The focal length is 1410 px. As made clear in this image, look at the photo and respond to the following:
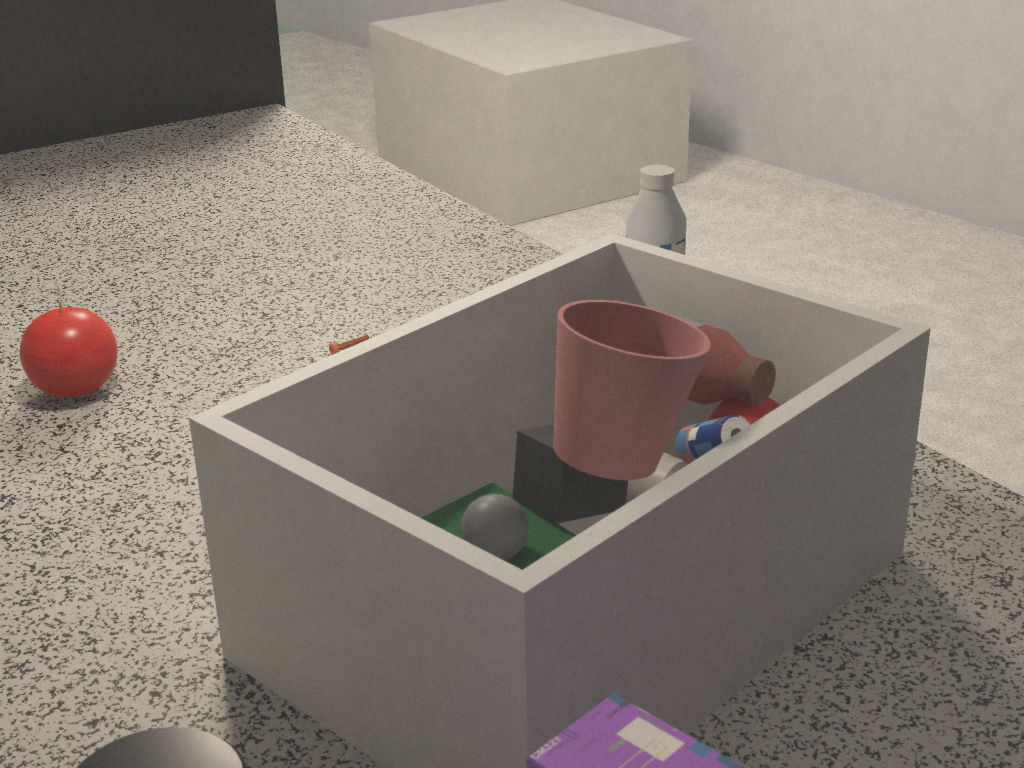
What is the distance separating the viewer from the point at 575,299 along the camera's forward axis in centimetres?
102.2

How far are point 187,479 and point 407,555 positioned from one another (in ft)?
1.395

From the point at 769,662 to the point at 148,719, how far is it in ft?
1.227

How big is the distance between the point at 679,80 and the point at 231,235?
7.846ft

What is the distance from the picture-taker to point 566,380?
81.1 centimetres

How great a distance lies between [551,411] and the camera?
104.1 cm

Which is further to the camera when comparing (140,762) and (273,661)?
(273,661)

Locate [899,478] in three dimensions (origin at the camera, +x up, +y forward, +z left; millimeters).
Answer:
(-62, 927, -254)

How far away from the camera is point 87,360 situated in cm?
117.2

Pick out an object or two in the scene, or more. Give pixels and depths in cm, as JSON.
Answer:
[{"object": "ball", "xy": [495, 525], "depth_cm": 81.6}, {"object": "cup", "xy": [621, 388], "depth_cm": 79.0}]

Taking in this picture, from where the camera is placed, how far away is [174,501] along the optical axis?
3.451ft

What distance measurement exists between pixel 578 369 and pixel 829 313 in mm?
216

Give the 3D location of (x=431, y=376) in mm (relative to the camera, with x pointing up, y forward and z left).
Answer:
(5, 932, 53)

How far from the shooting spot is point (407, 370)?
0.913 metres

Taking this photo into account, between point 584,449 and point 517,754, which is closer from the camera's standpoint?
point 517,754

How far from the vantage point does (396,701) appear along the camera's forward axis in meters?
0.759

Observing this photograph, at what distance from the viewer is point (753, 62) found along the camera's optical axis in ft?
12.870

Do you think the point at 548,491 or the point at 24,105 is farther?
the point at 24,105
